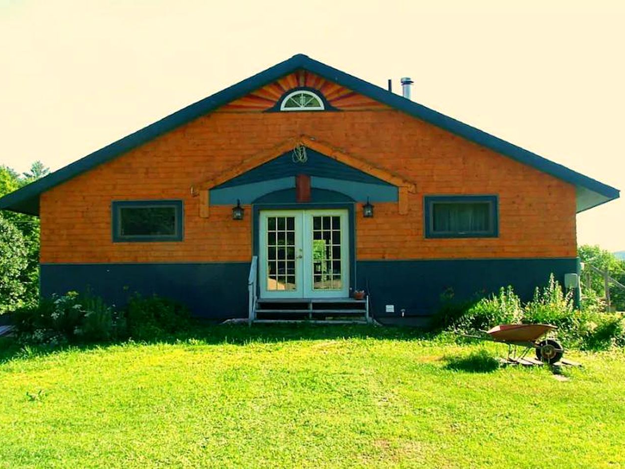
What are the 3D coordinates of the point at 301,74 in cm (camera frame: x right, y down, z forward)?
(-23, -326, 1259)

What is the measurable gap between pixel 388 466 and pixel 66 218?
992cm

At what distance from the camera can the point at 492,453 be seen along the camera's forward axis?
4.75 meters

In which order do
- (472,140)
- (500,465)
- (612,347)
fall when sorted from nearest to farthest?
(500,465) < (612,347) < (472,140)

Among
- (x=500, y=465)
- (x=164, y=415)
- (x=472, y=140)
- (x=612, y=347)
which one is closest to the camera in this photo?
(x=500, y=465)

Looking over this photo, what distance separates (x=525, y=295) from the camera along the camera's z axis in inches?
480

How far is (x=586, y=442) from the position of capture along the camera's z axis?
499 cm

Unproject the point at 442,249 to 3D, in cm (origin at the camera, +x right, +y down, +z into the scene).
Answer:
(257, 29, 1221)

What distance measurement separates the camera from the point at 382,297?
1223 centimetres

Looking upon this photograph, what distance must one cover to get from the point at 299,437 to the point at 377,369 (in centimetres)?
258

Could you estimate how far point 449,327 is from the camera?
33.9ft

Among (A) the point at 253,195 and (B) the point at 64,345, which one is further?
(A) the point at 253,195

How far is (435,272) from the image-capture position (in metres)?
12.2

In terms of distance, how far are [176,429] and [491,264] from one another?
835 cm

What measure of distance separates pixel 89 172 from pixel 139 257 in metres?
2.02

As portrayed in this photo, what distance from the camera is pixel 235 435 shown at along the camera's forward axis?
17.1ft

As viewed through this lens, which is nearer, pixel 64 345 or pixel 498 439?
pixel 498 439

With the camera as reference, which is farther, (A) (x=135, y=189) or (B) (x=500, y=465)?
(A) (x=135, y=189)

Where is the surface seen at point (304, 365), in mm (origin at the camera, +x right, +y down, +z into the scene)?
(-96, 1644, 7762)

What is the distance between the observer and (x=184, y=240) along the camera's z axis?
12391mm

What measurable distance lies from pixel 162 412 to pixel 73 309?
4.87 m

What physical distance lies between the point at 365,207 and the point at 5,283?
1233 cm

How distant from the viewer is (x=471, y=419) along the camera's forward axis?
5554mm
